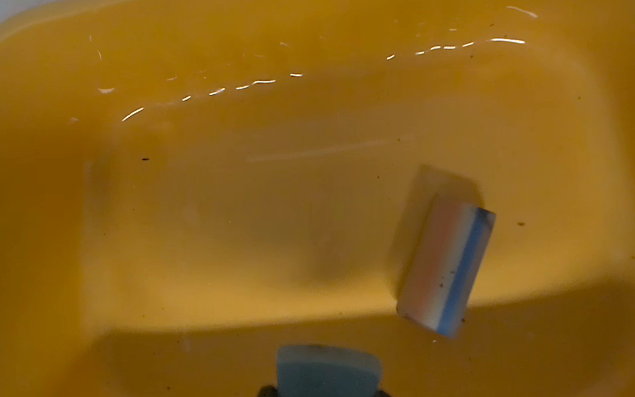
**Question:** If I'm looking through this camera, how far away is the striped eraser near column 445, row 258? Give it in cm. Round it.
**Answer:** 14 centimetres

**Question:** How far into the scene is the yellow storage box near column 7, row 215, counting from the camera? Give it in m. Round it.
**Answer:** 0.14 metres

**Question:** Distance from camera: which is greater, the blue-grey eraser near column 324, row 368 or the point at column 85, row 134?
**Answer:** the point at column 85, row 134

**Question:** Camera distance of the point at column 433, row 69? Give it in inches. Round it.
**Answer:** 6 inches

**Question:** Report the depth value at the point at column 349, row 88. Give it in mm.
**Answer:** 158 millimetres

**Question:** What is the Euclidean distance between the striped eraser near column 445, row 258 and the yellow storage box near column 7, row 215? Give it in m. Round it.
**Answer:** 0.16 metres

